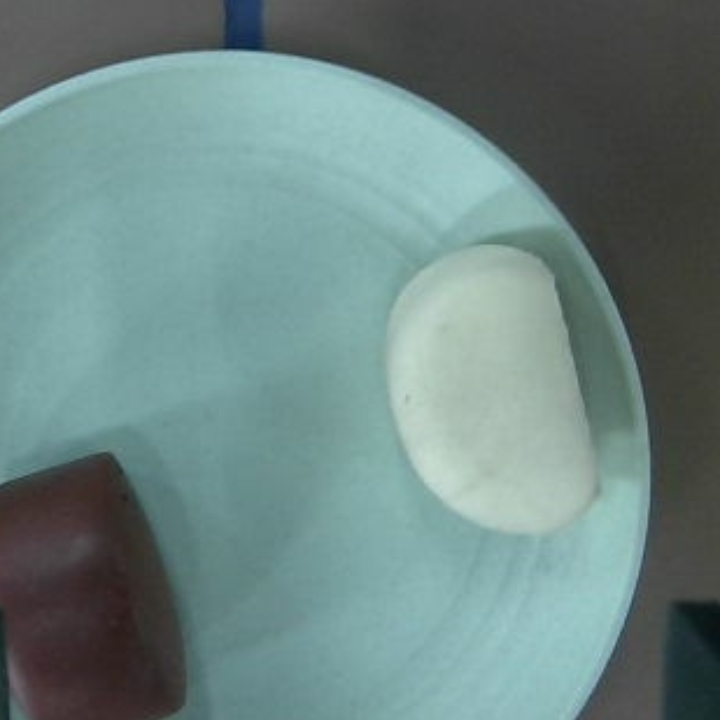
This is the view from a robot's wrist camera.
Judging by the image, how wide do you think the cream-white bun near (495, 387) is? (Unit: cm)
4
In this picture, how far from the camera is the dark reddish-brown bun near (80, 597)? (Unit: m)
0.23
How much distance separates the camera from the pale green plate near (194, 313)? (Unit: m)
0.27
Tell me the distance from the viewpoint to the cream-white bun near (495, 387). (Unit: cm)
24
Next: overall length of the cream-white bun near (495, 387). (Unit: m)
0.06
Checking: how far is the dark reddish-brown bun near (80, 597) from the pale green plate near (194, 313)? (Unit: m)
0.07
